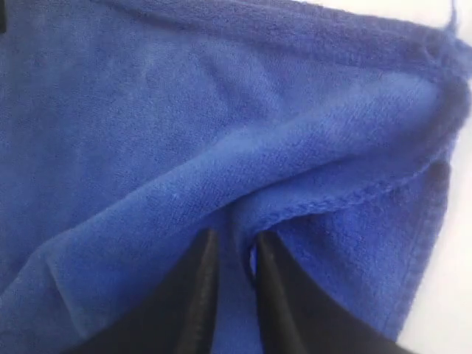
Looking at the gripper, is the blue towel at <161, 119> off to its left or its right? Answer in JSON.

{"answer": "left"}

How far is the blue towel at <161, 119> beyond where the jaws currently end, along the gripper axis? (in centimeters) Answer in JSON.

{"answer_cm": 6.4}

